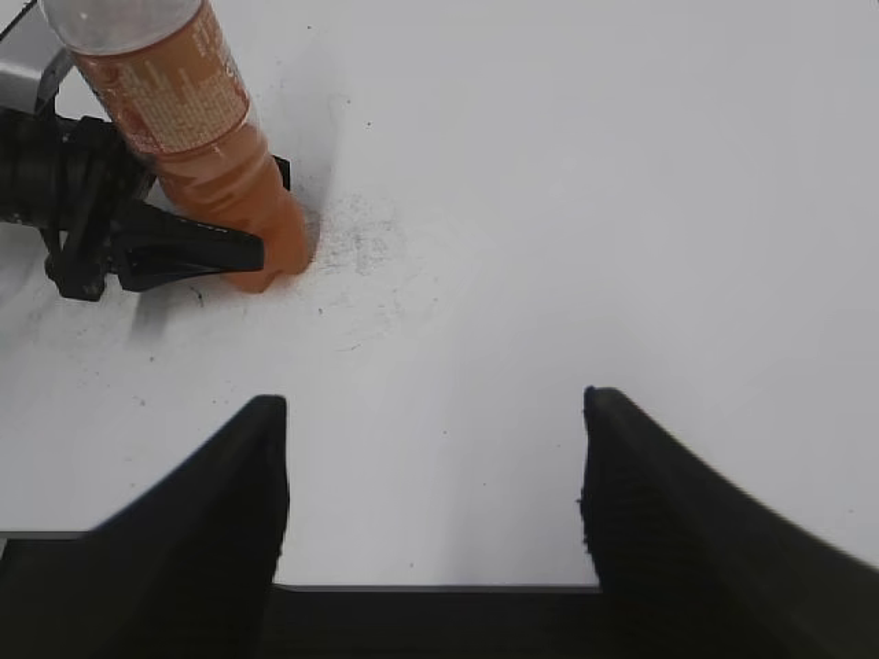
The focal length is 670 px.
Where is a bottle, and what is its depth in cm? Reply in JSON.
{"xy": [154, 58], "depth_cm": 25.8}
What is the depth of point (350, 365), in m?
0.358
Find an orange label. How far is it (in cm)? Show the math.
Pixel: (175, 95)
Endpoints: (108, 112), (233, 62)
Apparent size = sqrt((233 - 108)^2 + (112 - 62)^2) = 135 px
Real size: about 5.5 cm
Distance = focal length * real size / apparent size = 670 * 5.5 / 135 = 27.3 cm
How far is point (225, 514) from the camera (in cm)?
9.1
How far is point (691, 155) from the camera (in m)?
0.416
